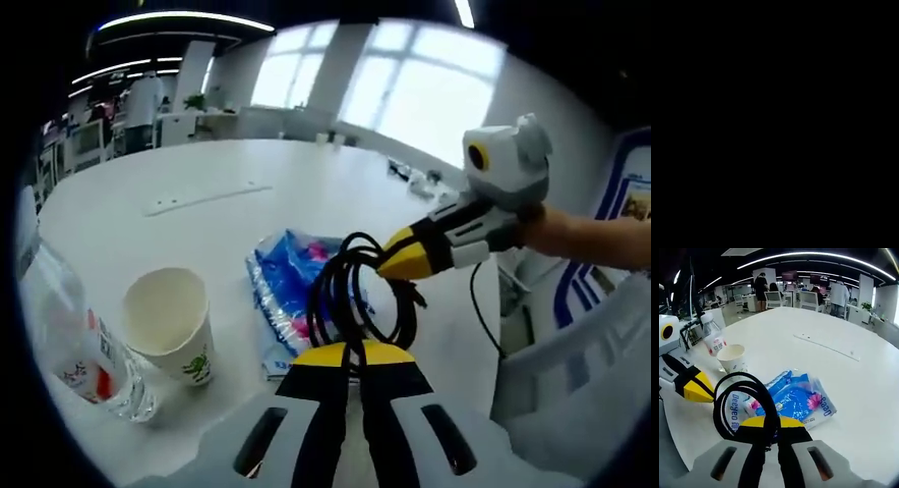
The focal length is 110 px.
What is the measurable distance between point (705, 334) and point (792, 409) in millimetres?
267

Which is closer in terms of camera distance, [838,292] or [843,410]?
[843,410]

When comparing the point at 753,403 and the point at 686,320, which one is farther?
the point at 686,320

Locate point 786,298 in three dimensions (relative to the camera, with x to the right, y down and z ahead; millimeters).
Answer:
(288, -2327, 2996)

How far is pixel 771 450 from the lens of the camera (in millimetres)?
145

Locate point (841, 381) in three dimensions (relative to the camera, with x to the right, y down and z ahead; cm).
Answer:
(17.6, 3.6, 25.9)

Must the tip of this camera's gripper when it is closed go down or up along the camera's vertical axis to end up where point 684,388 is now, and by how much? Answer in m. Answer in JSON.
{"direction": "up", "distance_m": 0.030}

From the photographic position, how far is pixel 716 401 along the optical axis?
0.432 ft

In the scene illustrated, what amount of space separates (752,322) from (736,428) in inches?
23.65

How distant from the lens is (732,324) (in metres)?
0.62

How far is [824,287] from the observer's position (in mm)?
2200

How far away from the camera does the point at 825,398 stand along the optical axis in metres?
0.19

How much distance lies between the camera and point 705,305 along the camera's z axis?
141.76 inches

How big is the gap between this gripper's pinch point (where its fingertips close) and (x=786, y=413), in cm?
5.8

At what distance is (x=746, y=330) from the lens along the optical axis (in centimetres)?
51.1

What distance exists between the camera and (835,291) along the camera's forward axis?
1683 millimetres

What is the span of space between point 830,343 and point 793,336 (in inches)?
6.47

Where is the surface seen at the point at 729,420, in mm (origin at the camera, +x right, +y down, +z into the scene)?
(-94, 102, 168)

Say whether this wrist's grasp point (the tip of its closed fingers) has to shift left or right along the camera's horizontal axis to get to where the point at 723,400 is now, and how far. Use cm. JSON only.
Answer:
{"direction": "left", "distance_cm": 8.6}

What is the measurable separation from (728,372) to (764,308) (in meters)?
3.33

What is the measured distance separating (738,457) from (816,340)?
1.475 ft

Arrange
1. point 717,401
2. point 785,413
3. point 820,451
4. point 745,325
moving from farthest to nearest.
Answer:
point 745,325
point 785,413
point 717,401
point 820,451

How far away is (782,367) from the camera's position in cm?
30.2

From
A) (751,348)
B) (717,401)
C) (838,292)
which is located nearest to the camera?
(717,401)

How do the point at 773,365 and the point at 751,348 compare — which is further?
the point at 751,348

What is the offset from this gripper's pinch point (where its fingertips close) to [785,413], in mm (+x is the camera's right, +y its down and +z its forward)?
(12, 25, 50)

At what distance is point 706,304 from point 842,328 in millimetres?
5809
